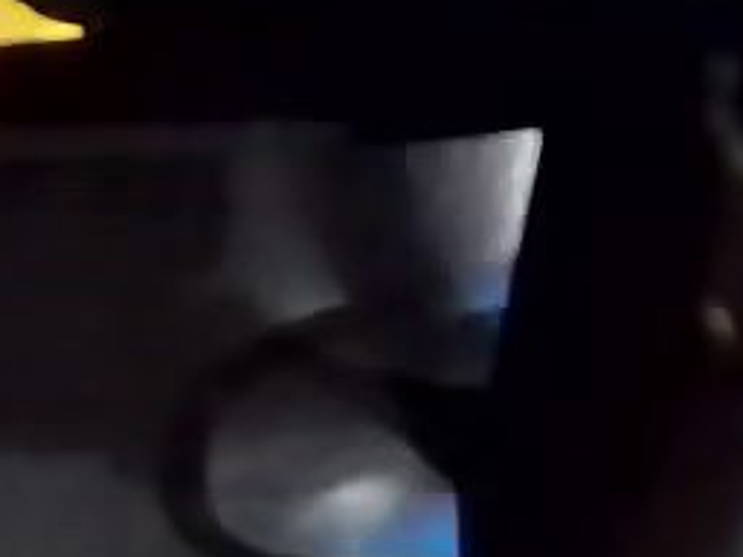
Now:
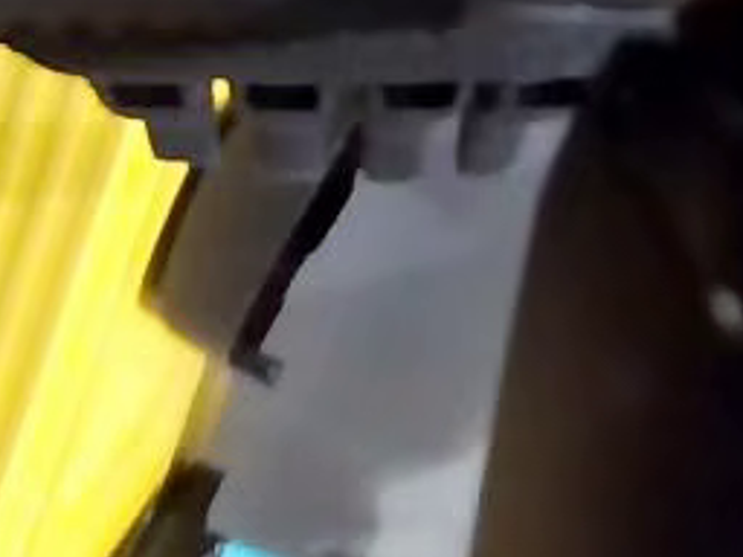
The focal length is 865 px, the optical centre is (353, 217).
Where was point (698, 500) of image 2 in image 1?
on the gripper
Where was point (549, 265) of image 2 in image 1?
on the gripper
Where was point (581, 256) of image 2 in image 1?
on the gripper
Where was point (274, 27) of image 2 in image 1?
on the gripper
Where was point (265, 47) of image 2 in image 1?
on the gripper
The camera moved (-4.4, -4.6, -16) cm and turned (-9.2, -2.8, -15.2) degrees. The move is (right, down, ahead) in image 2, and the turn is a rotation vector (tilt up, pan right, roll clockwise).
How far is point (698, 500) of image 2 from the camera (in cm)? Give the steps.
In image 1: it moves with the camera, so can't triangulate
Depth ≈ 5.2 cm
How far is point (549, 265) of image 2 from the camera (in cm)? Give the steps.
In image 1: it moves with the camera, so can't triangulate
Depth ≈ 6.5 cm
